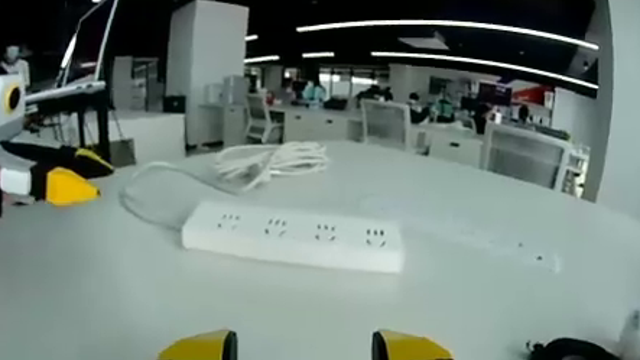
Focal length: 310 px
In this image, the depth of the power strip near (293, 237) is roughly 265 millimeters.
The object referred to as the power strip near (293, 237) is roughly 202 millimeters long.
